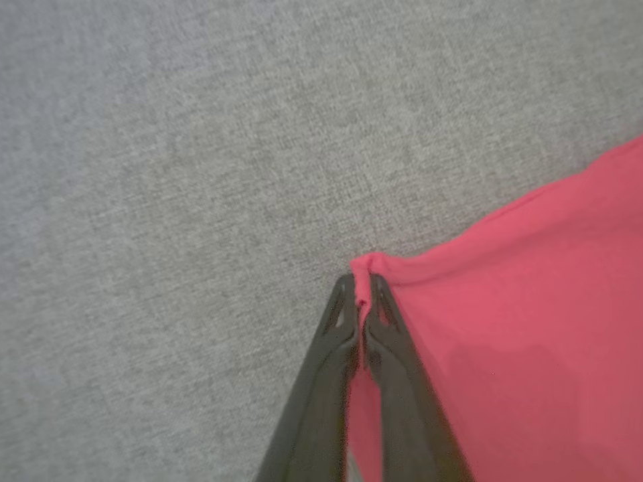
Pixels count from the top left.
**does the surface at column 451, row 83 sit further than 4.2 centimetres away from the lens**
yes

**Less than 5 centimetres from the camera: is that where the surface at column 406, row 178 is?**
no

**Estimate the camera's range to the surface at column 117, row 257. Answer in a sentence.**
The distance between the lens and the surface at column 117, row 257 is 10 centimetres.

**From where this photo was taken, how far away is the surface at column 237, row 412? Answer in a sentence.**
The surface at column 237, row 412 appears at a camera distance of 10 centimetres.

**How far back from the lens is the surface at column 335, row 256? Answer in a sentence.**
Looking through the camera, the surface at column 335, row 256 is about 10 centimetres away.

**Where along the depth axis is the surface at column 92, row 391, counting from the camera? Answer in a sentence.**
In camera coordinates, the surface at column 92, row 391 has a depth of 10 centimetres.

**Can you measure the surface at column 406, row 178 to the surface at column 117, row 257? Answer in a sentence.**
distance from the surface at column 406, row 178 to the surface at column 117, row 257 is roughly 9 centimetres

